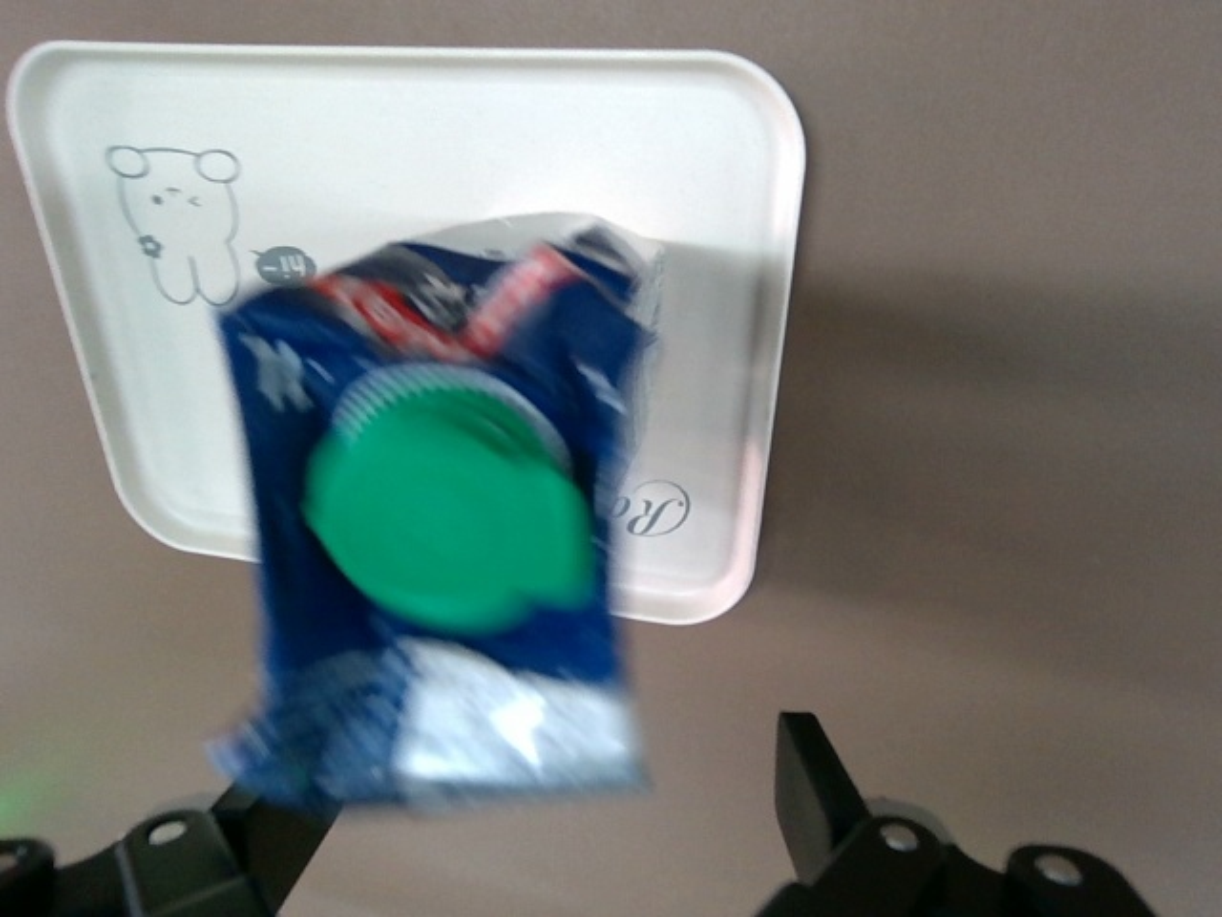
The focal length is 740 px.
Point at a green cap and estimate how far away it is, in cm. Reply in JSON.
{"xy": [443, 501], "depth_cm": 11.3}
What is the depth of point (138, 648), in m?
0.42
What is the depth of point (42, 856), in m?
0.10
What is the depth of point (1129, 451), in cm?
26.6
